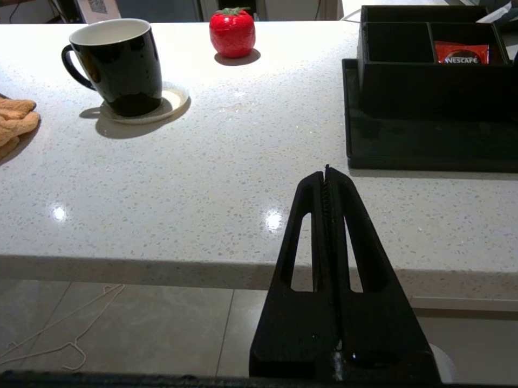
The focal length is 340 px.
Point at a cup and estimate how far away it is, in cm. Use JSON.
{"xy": [111, 44], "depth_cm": 36.7}
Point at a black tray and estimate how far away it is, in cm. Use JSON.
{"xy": [392, 144], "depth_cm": 36.0}
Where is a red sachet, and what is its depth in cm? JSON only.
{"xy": [454, 53], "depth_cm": 41.1}
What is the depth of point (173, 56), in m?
0.575
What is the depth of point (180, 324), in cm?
106.2
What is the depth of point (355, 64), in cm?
48.7
